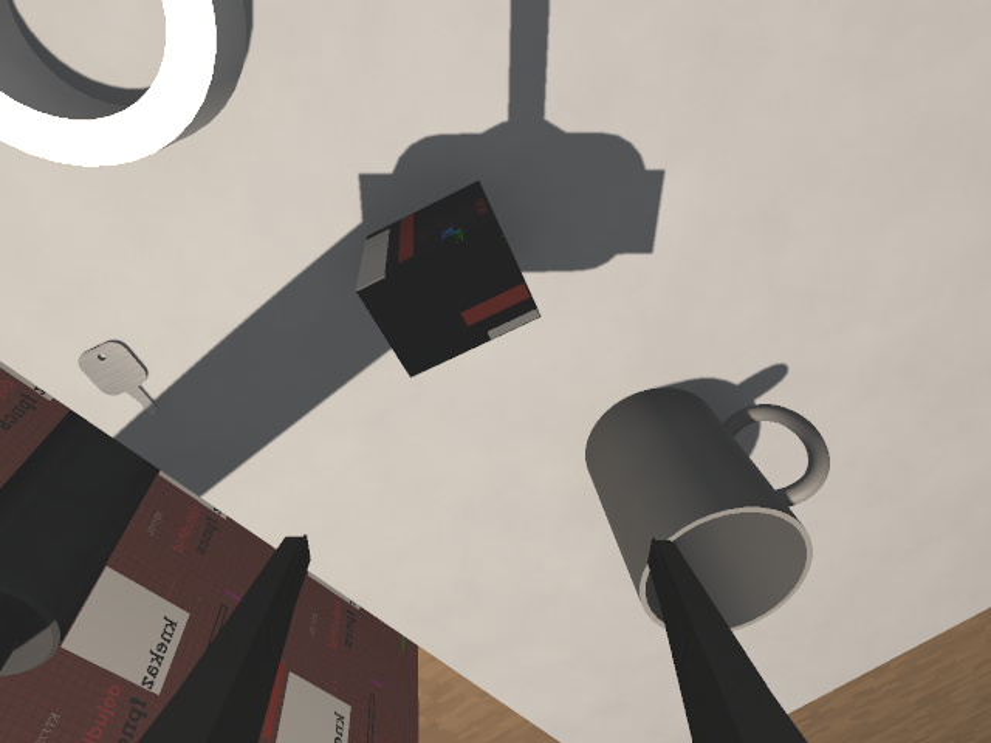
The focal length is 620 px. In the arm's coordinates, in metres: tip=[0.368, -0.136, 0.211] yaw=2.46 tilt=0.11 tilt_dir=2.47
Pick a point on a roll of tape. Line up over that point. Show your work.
Roll of tape: pixel (149, 124)
Going straight down, the gripper lands at: (452, 341)
Gap right in the picture ≈ -0.114 m
Gap up in the picture ≈ 0.083 m
Picture right, in the arm's axes = (cos(yaw), sin(yaw)) = (cos(2.46), sin(2.46)) = (-0.777, 0.630)
Picture up, in the arm's axes = (-sin(yaw), cos(yaw)) = (-0.630, -0.777)
Move = gap right × picture right + gap up × picture up = -0.114 × (-0.777, 0.630) + 0.083 × (-0.630, -0.777) = (0.036, -0.136) m
Target = tip + move = (0.368, -0.136) + (0.036, -0.136) = (0.404, -0.272) m
Length of the move = √(0.036² + (-0.136)²) = 0.141 m
Lined up before the move (within 0.02 m)? 0.141 ≥ 0.02, so no
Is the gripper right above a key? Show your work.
Key: pixel (116, 372)
Going straight down, the gripper lands at: (452, 341)
Gap right in the picture ≈ -0.177 m
Gap up in the picture ≈ -0.047 m
Picture right, in the arm's axes = (cos(yaw), sin(yaw)) = (cos(2.46), sin(2.46)) = (-0.777, 0.630)
Picture up, in the arm's axes = (-sin(yaw), cos(yaw)) = (-0.630, -0.777)
Move = gap right × picture right + gap up × picture up = -0.177 × (-0.777, 0.630) + (-0.047) × (-0.630, -0.777) = (0.167, -0.075) m
Target = tip + move = (0.368, -0.136) + (0.167, -0.075) = (0.535, -0.211) m
Length of the move = √(0.167² + (-0.075)²) = 0.183 m
Lined up (within 0.02 m)? 0.183 ≥ 0.02, so no
